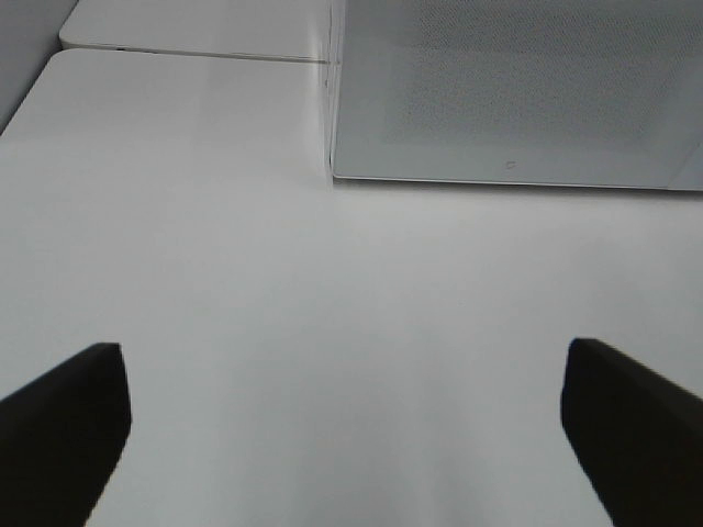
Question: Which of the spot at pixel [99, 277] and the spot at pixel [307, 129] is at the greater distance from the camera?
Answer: the spot at pixel [307, 129]

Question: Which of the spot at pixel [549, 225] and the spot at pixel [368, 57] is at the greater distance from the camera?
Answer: the spot at pixel [549, 225]

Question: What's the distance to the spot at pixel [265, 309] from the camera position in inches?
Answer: 16.6 inches

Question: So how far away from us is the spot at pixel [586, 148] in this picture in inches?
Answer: 18.8 inches

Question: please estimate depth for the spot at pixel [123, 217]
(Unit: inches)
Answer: 18.8 inches

